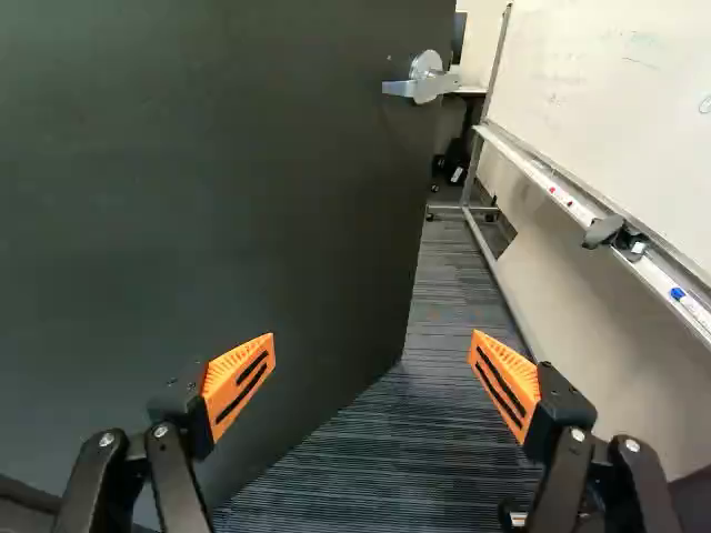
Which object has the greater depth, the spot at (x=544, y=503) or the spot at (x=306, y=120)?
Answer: The spot at (x=306, y=120).
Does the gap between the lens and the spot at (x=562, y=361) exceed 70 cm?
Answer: Yes.
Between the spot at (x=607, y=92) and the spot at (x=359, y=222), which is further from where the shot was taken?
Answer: The spot at (x=607, y=92).
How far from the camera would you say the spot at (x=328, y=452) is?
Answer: Approx. 87.1 cm.
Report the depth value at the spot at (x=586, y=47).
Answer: Approx. 79.2 cm.
